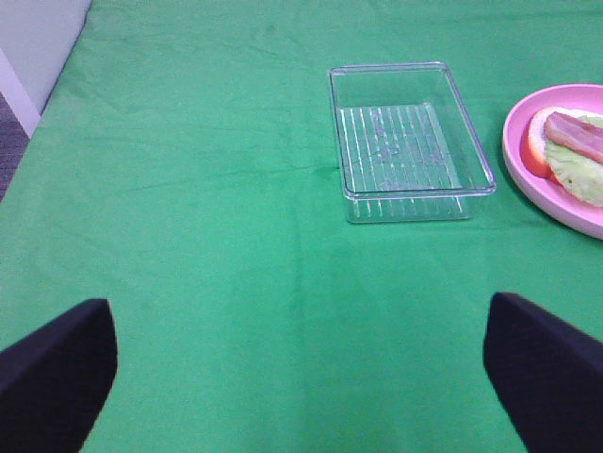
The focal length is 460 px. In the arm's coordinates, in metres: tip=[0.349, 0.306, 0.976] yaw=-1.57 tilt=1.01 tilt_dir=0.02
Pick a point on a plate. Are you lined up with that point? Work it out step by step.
Plate: pixel (580, 216)
Spot straight below the gripper: below the image
Offset right in the image ~ 0.248 m
Offset up in the image ~ 0.197 m
Image right, in the arm's axes = (cos(yaw), sin(yaw)) = (cos(-1.57), sin(-1.57)) = (0.001, -1.000)
Image up, in the arm's axes = (-sin(yaw), cos(yaw)) = (1.000, 0.001)
Move = offset right * image right + offset up * image up = 0.248 * (0.001, -1.000) + 0.197 * (1.000, 0.001) = (0.197, -0.248) m
Goal = tip + move = (0.349, 0.306) + (0.197, -0.248) = (0.546, 0.058) m
Length of the move = sqrt(0.197**2 + (-0.248)**2) = 0.317 m
Lined up (within 0.02 m)? 0.317 >= 0.02, so no
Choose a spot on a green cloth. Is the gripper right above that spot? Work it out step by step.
Green cloth: pixel (174, 192)
Spot straight below the gripper: below the image
Offset right in the image ~ -0.126 m
Offset up in the image ~ 0.248 m
Image right, in the arm's axes = (cos(yaw), sin(yaw)) = (cos(-1.57), sin(-1.57)) = (0.001, -1.000)
Image up, in the arm's axes = (-sin(yaw), cos(yaw)) = (1.000, 0.001)
Move = offset right * image right + offset up * image up = -0.126 * (0.001, -1.000) + 0.248 * (1.000, 0.001) = (0.248, 0.126) m
Goal = tip + move = (0.349, 0.306) + (0.248, 0.126) = (0.597, 0.432) m
Length of the move = sqrt(0.248**2 + 0.126**2) = 0.278 m
Lined up (within 0.02 m)? 0.278 >= 0.02, so no
